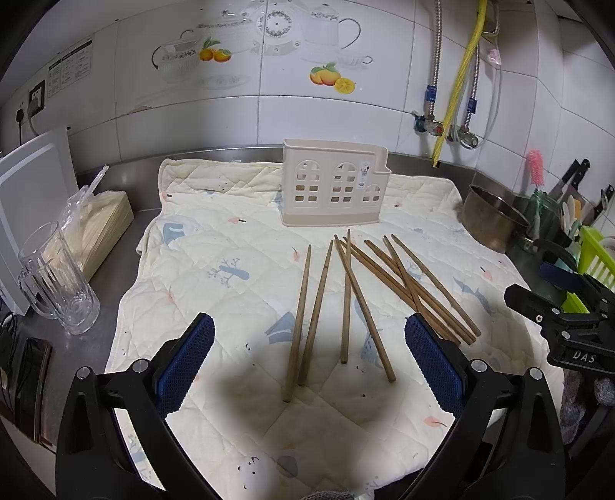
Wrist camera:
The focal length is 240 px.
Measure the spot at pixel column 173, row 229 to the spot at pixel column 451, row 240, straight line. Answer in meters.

approx 0.53 meters

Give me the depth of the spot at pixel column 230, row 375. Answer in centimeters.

20 centimeters or so.

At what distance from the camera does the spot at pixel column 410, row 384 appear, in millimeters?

About 200 millimeters from the camera.

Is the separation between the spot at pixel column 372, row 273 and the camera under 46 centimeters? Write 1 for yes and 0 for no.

1

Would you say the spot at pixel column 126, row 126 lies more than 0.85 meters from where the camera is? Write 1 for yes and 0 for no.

0

